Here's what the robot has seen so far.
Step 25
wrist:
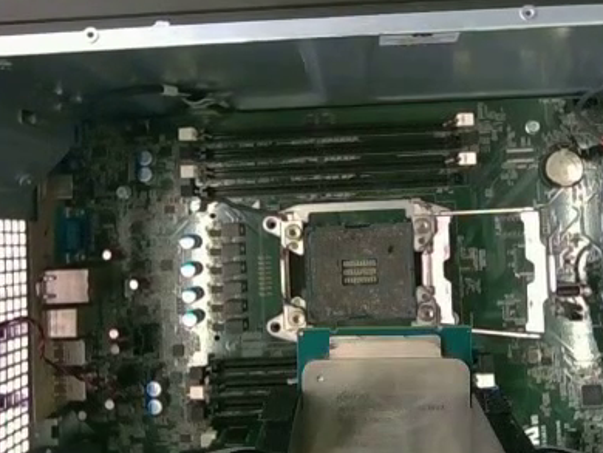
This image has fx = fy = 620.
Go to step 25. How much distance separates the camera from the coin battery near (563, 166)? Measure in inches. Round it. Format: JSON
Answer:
{"answer_in": 13}
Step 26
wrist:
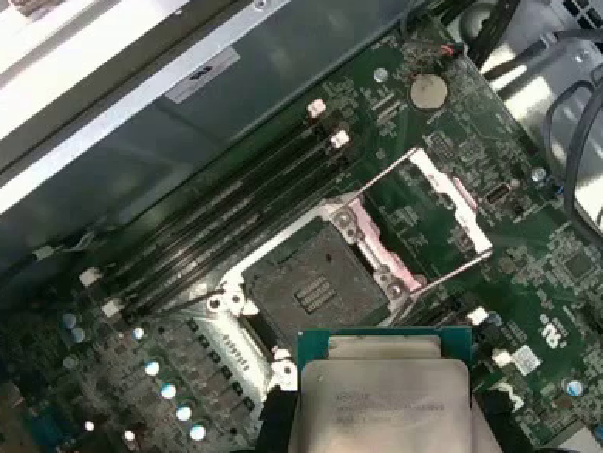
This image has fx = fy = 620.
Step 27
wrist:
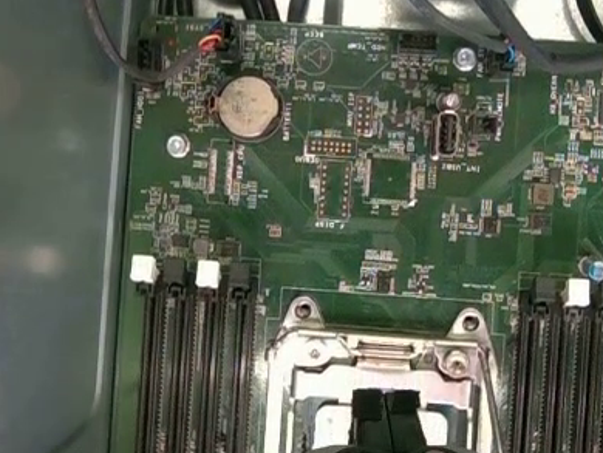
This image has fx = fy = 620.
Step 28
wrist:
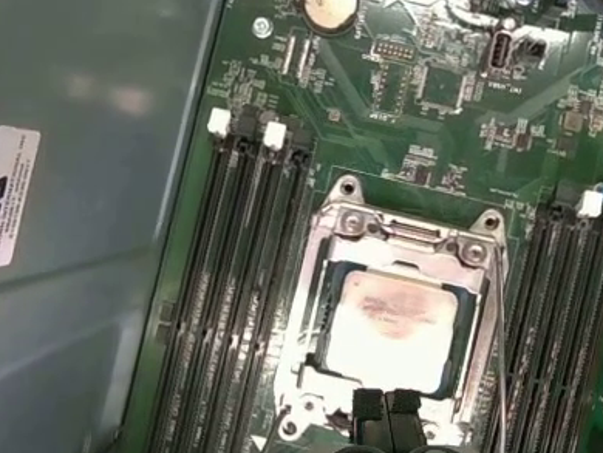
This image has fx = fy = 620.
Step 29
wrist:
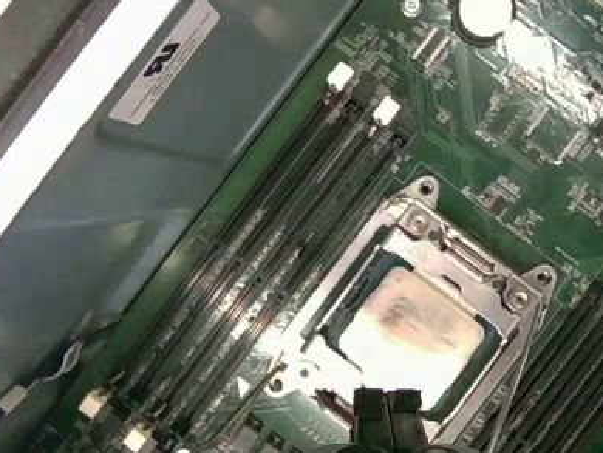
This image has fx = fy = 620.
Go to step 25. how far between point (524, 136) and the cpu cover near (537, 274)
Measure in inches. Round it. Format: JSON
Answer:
{"answer_in": 3}
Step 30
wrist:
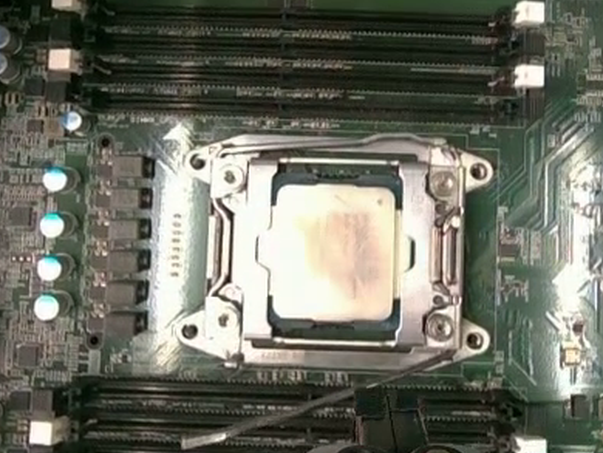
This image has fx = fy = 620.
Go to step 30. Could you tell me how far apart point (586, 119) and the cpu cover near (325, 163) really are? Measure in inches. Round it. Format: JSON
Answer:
{"answer_in": 4}
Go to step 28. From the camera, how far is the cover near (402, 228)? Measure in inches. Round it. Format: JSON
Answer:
{"answer_in": 9}
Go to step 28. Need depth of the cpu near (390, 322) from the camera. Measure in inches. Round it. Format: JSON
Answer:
{"answer_in": 9}
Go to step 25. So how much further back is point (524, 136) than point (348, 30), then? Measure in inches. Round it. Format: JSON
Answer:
{"answer_in": 5}
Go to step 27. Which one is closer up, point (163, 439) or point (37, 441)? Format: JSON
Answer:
{"answer": "point (37, 441)"}
